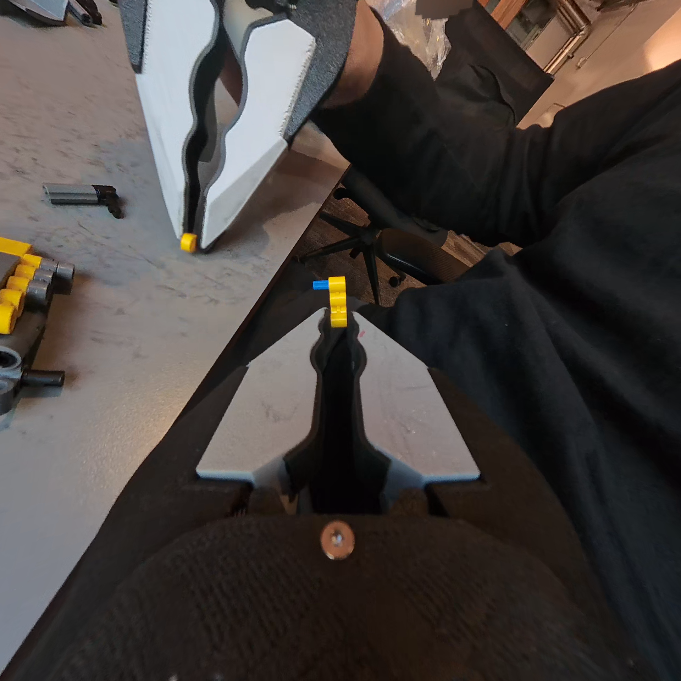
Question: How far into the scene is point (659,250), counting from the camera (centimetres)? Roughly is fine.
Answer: roughly 13 cm

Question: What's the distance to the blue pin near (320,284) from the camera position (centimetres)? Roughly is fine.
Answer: roughly 14 cm

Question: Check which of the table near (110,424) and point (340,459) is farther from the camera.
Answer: point (340,459)

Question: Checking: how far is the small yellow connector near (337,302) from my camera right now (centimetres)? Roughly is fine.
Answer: roughly 14 cm

